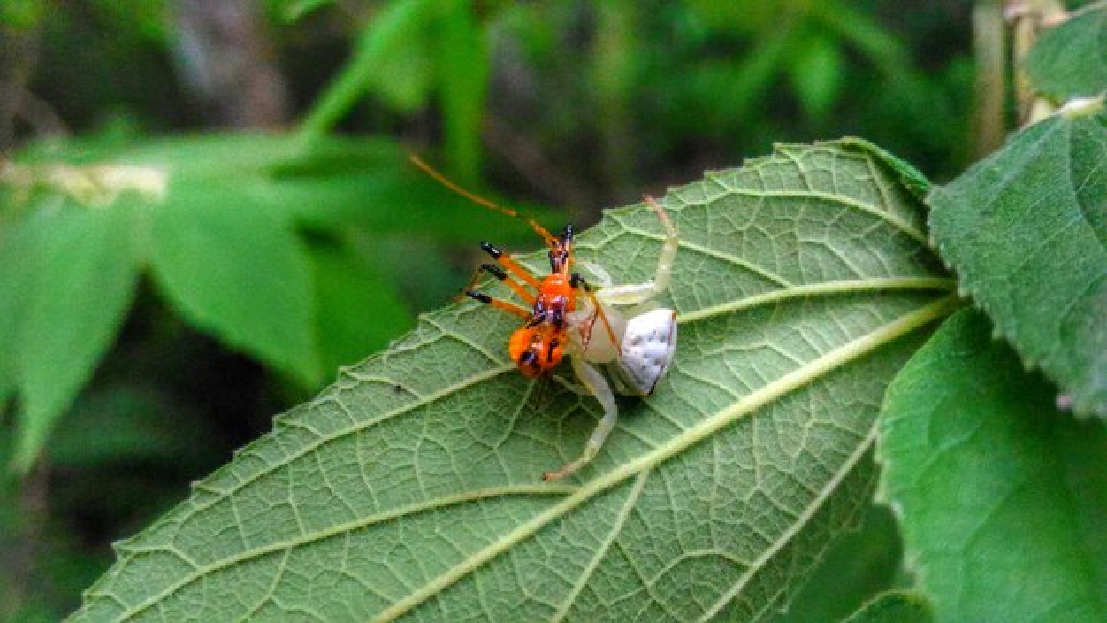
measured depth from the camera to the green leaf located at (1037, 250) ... 81 millimeters.
